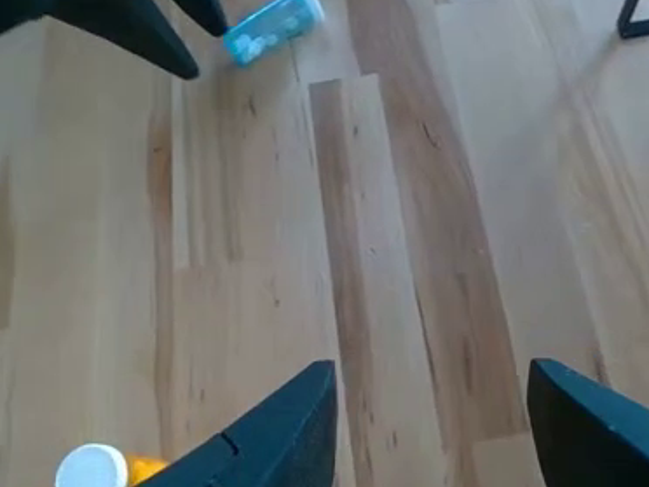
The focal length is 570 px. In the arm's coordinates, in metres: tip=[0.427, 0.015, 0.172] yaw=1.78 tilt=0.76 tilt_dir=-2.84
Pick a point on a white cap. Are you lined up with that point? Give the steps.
White cap: at (91, 475)
Spot straight below the gripper: (440, 465)
Error right in the picture ≈ -0.137 m
Error up in the picture ≈ -0.010 m
Picture right, in the arm's axes = (cos(yaw), sin(yaw)) = (cos(1.78), sin(1.78)) = (-0.208, 0.978)
Picture up, in the arm's axes = (-sin(yaw), cos(yaw)) = (-0.978, -0.208)
Move = error right × picture right + error up × picture up = -0.137 × (-0.208, 0.978) + (-0.010) × (-0.978, -0.208) = (0.038, -0.132) m
Target = tip + move = (0.427, 0.015) + (0.038, -0.132) = (0.465, -0.117) m
Distance to move = √(0.038² + (-0.132)²) = 0.137 m
Lined up (within 0.02 m)? 0.137 ≥ 0.02, so no
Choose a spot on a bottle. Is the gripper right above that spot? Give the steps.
Bottle: at (290, 16)
Spot straight below the gripper: (440, 465)
Error right in the picture ≈ -0.087 m
Error up in the picture ≈ 0.270 m
Picture right, in the arm's axes = (cos(yaw), sin(yaw)) = (cos(1.78), sin(1.78)) = (-0.208, 0.978)
Picture up, in the arm's axes = (-sin(yaw), cos(yaw)) = (-0.978, -0.208)
Move = error right × picture right + error up × picture up = -0.087 × (-0.208, 0.978) + 0.270 × (-0.978, -0.208) = (-0.246, -0.141) m
Target = tip + move = (0.427, 0.015) + (-0.246, -0.141) = (0.181, -0.126) m
Distance to move = √((-0.246)² + (-0.141)²) = 0.284 m
Lined up (within 0.02 m)? 0.284 ≥ 0.02, so no
